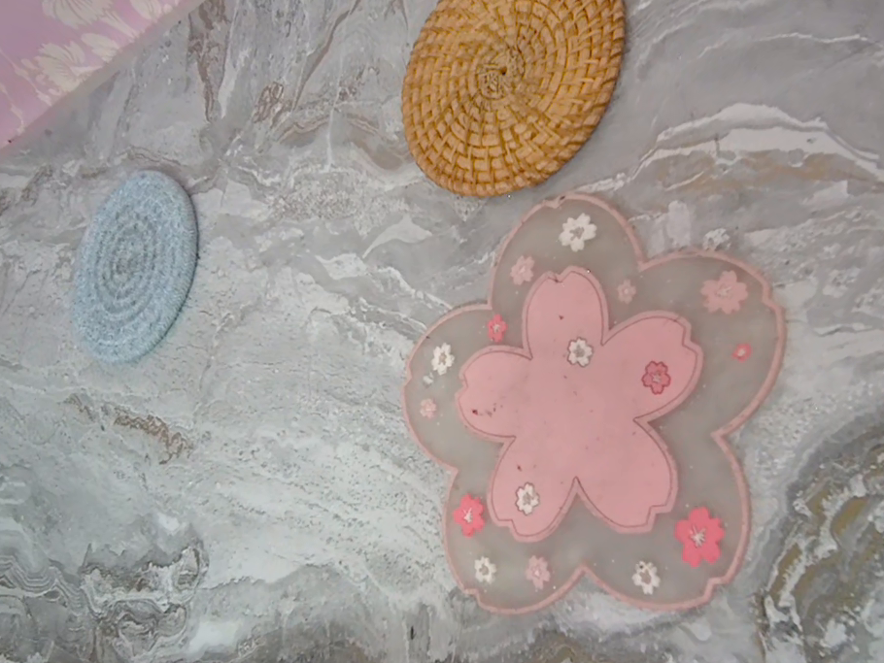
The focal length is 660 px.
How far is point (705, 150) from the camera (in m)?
0.242
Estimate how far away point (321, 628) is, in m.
0.292
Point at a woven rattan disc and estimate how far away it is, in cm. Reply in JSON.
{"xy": [517, 54], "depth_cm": 28.0}
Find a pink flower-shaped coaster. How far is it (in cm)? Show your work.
Pixel: (582, 390)
Edges: (549, 602), (622, 218)
Size in pixels = sqrt((622 - 549)^2 + (602 - 218)^2) = 391 px
Physical size ≈ 14.0 cm
Depth = focal length * physical size / size in pixels = 660 * 14.0 / 391 = 23.6 cm
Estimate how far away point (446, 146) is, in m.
0.290
